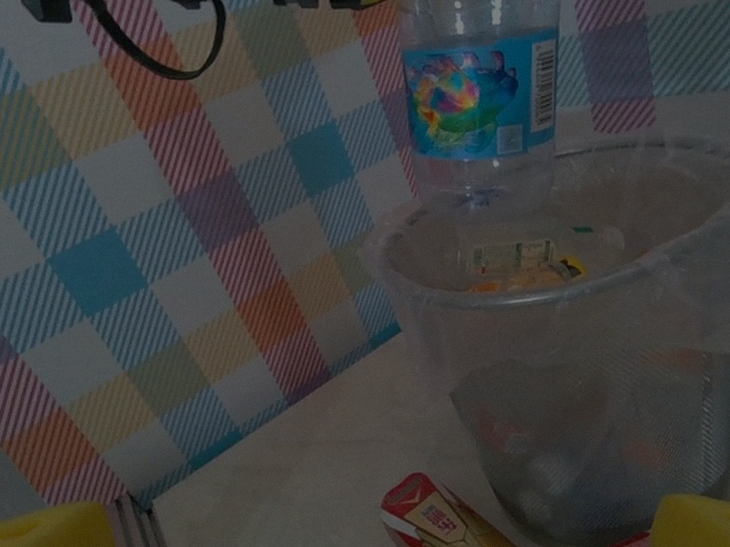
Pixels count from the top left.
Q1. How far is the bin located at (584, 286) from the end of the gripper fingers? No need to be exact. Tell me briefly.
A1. 250 millimetres, roughly.

